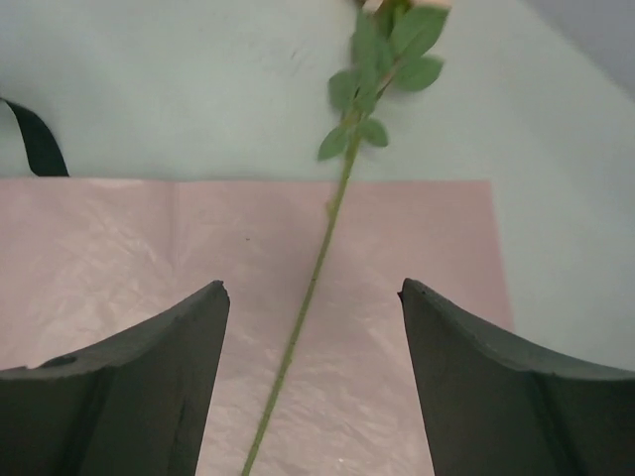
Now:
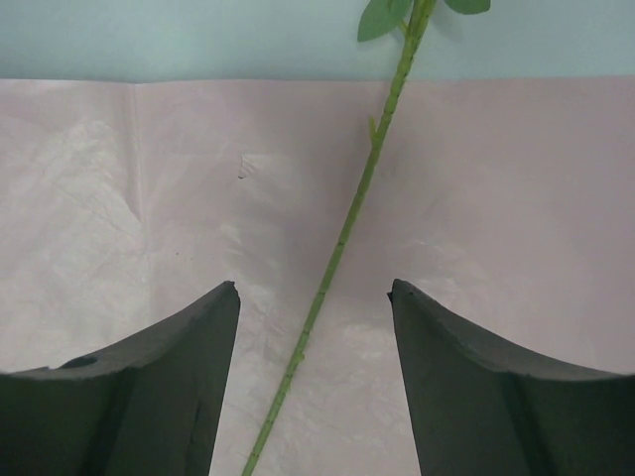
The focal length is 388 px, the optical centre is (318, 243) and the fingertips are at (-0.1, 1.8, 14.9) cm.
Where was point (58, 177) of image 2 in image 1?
[122, 239]
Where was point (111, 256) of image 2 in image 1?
[151, 295]
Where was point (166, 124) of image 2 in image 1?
[198, 206]
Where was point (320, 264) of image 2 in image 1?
[299, 295]
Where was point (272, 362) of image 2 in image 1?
[267, 369]
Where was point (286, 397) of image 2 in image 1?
[278, 396]
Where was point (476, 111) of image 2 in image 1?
[392, 199]
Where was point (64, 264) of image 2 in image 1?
[118, 301]
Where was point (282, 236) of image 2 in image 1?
[273, 277]
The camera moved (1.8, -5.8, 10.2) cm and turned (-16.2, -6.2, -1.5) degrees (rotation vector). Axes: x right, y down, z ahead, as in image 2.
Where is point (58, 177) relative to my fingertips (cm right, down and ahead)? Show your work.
Match in image 1: (122, 239)
Lens distortion: small
Corrected for the turn = (122, 239) rotated by (16.2, 6.2, 1.5) degrees = (167, 124)
Shift in x = 167 − 58 = 109 px
Pixels from centre = 167 − 318 = -151 px
Depth = (focal length × move right − pixels from centre × move ahead) / shift = (388 × 1.8 − (-151) × 10.2) / 109 = (698.4 − (-1540.2)) / 109 = 2238.6 / 109 = 20.5 cm
Right of the camera ≈ -13.9 cm
Down from the camera ≈ -3.6 cm
From the fingertips = (right, down, depth) − fingertips = (-13.9, -3.6, 20.5) − (-0.1, 1.8, 14.9) = (-13.8, -5.4, 5.6) cm
Between the fingers? no
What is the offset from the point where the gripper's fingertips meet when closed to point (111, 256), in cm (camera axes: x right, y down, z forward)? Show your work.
Match in image 1: (151, 295)
Lens distortion: small
Corrected for the turn = (151, 295) rotated by (16.2, 6.2, 1.5) degrees = (199, 181)
Shift in x = 199 − 111 = 88 px
Pixels from centre = 199 − 318 = -119 px
Depth = (focal length × move right − pixels from centre × move ahead) / shift = (388 × 1.8 − (-119) × 10.2) / 88 = (698.4 − (-1213.8)) / 88 = 1912.2 / 88 = 21.7 cm
Right of the camera = (x − centre x) × depth / focal length = (111 − 318) × 21.7 / 388 = -11.6 cm
Down from the camera = (y − centre y) × depth / focal length = (256 − 243) × 21.7 / 388 = 0.7 cm
From the fingertips = (right, down, depth) − fingertips = (-11.6, 0.7, 21.7) − (-0.1, 1.8, 14.9) = (-11.5, -1.1, 6.8) cm
Between the fingers? no
